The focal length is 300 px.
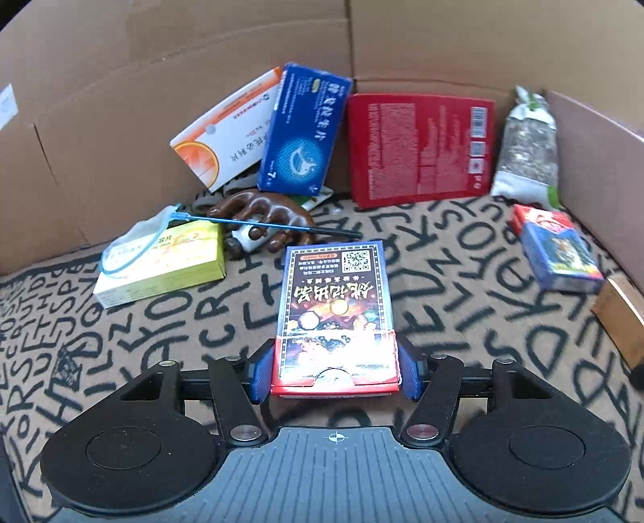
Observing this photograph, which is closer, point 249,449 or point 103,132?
point 249,449

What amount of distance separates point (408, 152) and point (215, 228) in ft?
0.57

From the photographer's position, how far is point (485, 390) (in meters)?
0.09

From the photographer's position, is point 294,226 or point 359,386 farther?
point 294,226

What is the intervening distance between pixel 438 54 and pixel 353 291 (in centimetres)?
23.9

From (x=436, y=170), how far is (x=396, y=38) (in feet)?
0.42

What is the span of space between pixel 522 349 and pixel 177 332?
0.22 metres

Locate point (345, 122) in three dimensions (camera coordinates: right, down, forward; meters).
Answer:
(0.010, -0.131, 0.237)

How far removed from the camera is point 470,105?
216 mm

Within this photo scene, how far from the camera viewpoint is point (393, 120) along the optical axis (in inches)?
8.51

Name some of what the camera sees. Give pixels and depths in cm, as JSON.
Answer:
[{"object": "mat", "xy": [226, 318], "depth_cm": 19.1}, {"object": "blue box", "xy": [300, 131], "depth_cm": 22.1}]

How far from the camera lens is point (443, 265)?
20.7cm

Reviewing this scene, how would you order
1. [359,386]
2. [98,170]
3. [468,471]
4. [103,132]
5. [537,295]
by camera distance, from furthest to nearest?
[98,170], [103,132], [537,295], [359,386], [468,471]

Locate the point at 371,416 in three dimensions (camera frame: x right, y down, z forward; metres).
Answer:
(0.018, 0.069, 0.133)

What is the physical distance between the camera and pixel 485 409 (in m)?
0.12

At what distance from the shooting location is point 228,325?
18.6cm

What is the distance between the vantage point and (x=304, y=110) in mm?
212

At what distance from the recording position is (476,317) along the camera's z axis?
6.69 inches
